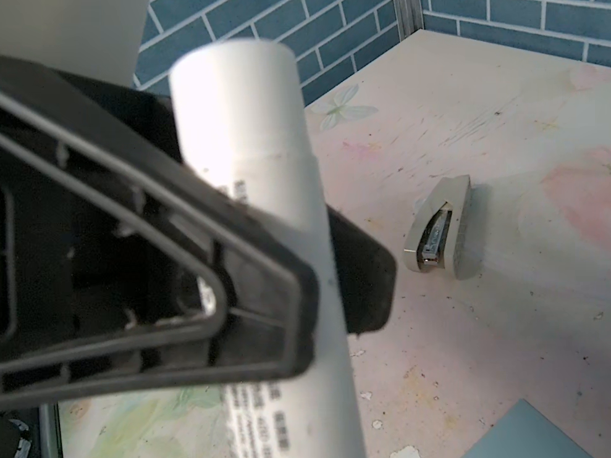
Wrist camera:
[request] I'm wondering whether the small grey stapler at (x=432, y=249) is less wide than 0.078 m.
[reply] Yep.
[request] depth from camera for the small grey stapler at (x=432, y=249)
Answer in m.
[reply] 0.380
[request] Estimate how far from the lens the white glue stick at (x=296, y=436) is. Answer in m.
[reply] 0.064
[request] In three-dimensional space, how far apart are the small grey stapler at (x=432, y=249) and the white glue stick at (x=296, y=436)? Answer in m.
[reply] 0.337
